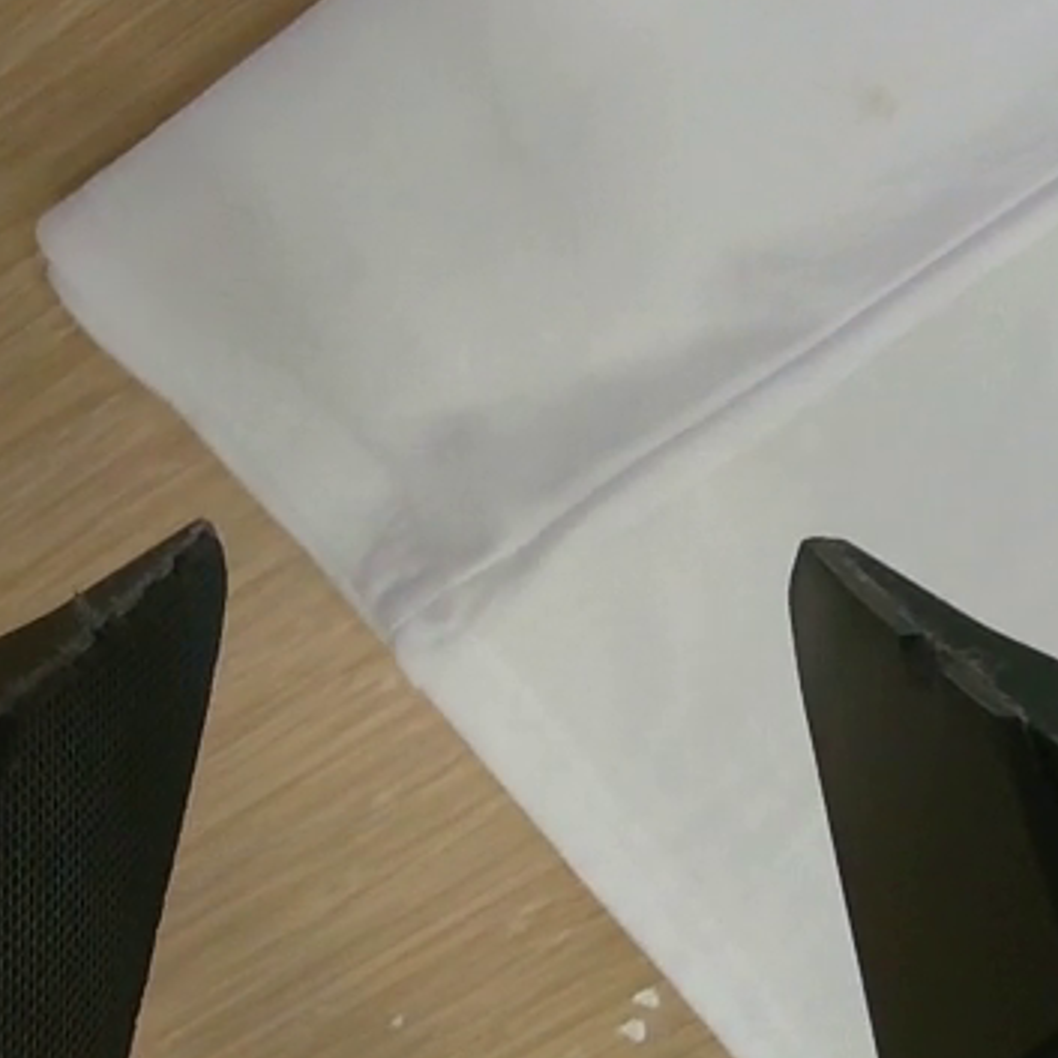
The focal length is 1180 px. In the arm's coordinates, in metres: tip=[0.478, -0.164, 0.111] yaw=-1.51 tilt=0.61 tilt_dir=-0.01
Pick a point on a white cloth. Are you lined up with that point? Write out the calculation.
White cloth: at (930, 139)
Where the gripper would land, going straight down: (498, 372)
Gap right in the image ~ 0.085 m
Gap up in the image ~ 0.047 m
Image right, in the arm's axes = (cos(yaw), sin(yaw)) = (cos(-1.51), sin(-1.51)) = (0.061, -0.998)
Image up, in the arm's axes = (-sin(yaw), cos(yaw)) = (0.998, 0.061)
Move = gap right * image right + gap up * image up = 0.085 * (0.061, -0.998) + 0.047 * (0.998, 0.061) = (0.052, -0.082) m
New position = tip + move = (0.478, -0.164) + (0.052, -0.082) = (0.530, -0.246) m
Distance to move = sqrt(0.052**2 + (-0.082)**2) = 0.097 m
Lined up (within 0.02 m)? 0.097 >= 0.02, so no
